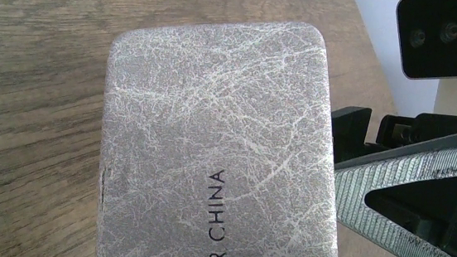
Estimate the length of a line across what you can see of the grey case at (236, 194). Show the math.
Real span: about 6.2 cm
Edge pixels: (99, 194), (334, 194)
Span in pixels = 334 - 99 = 235 px
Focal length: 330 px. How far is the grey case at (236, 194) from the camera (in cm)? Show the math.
Depth = focal length * real span / span in pixels = 330 * 6.2 / 235 = 8.7 cm
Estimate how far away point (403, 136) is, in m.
0.18
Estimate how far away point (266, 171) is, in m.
0.09
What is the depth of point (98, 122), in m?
0.19
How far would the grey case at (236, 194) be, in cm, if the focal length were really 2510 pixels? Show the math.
Depth = focal length * real span / span in pixels = 2510 * 6.2 / 235 = 66.2 cm
